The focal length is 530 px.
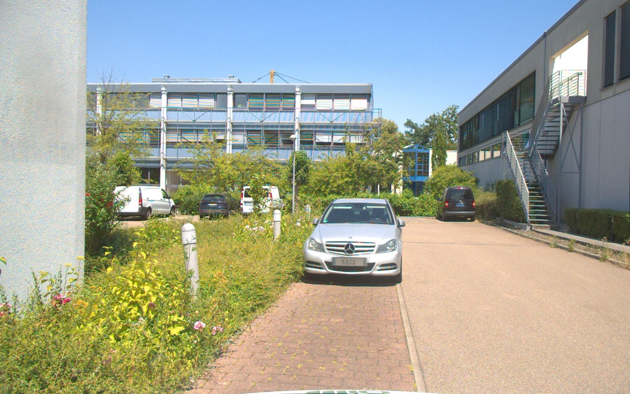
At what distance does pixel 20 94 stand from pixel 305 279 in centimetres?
568

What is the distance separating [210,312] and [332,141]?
40.2 meters

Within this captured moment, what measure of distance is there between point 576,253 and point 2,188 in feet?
45.2

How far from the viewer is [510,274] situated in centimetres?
1065

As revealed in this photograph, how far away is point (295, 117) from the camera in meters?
45.6

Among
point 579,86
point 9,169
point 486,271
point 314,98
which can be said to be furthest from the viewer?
point 314,98

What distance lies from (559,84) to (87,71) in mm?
18600

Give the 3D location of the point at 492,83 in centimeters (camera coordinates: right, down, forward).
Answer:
(1301, -796, 4004)

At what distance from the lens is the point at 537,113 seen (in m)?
24.9

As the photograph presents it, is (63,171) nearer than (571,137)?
Yes

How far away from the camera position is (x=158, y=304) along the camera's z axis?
484 cm

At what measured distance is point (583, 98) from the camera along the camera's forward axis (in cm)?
2187

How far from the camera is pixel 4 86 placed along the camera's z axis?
8.41m

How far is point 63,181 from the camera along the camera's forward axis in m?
9.90

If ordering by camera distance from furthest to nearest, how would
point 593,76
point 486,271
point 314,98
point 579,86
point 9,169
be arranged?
point 314,98, point 579,86, point 593,76, point 486,271, point 9,169

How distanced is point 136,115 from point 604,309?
3878cm

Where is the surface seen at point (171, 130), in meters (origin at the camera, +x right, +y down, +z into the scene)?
(-13.32, -5.42, 47.41)

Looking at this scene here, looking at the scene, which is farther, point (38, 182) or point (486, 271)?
point (486, 271)

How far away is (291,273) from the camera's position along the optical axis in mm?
9543

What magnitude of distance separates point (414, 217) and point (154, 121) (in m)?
23.3

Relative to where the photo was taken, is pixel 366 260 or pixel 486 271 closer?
pixel 366 260

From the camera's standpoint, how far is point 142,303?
4.97 meters

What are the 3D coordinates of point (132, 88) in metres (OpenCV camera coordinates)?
(-16.80, -8.96, 47.34)
